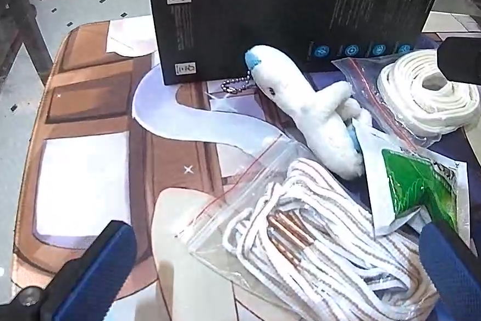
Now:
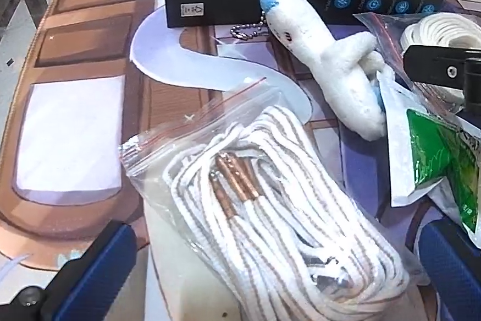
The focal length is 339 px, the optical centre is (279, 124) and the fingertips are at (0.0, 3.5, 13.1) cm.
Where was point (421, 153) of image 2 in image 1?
[397, 186]
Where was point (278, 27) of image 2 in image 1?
[263, 83]
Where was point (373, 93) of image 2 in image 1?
[349, 138]
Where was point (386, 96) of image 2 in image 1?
[362, 139]
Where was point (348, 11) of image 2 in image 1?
[327, 59]
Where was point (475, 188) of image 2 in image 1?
[453, 214]
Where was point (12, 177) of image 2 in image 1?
[32, 224]
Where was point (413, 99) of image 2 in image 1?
[387, 140]
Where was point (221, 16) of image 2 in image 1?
[212, 73]
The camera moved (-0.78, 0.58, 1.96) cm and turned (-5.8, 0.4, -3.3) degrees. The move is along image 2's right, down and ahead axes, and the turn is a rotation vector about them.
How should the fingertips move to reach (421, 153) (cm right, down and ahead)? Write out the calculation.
In image 1: (397, 186)
Lens distortion: too large to triangulate
Estimated depth ≈ 12.4 cm
Right of the camera ≈ 5.6 cm
Down from the camera ≈ 1.1 cm
Offset = (right, down, depth) - fingertips = (5.6, 1.1, 12.4) - (0.0, 3.5, 13.1) = (5.6, -2.4, -0.7) cm
Between the fingers? no
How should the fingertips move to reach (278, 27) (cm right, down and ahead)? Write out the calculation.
In image 1: (263, 83)
Lens distortion: too large to triangulate
Estimated depth ≈ 15.3 cm
Right of the camera = (x - centre x) × depth / focal length = (278 - 279) × 15.3 / 339 = 0.0 cm
Down from the camera = (y - centre y) × depth / focal length = (27 - 124) × 15.3 / 339 = -4.4 cm
Offset = (right, down, depth) - fingertips = (0.0, -4.4, 15.3) - (0.0, 3.5, 13.1) = (0.0, -7.9, 2.2) cm
Between the fingers? no
